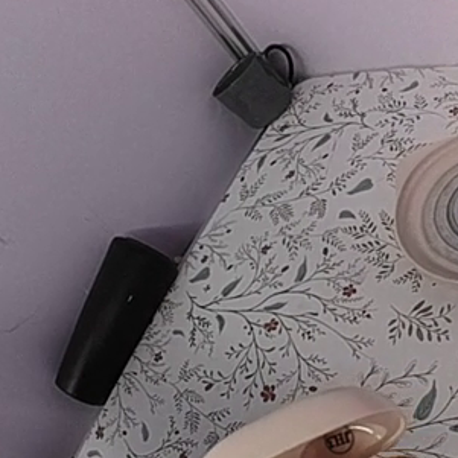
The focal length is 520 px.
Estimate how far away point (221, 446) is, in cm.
11.0
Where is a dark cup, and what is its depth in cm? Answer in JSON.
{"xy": [253, 87], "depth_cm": 71.0}
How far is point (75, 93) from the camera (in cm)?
58.9
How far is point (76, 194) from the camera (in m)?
0.618
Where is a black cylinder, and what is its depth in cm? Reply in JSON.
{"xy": [136, 277], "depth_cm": 61.6}
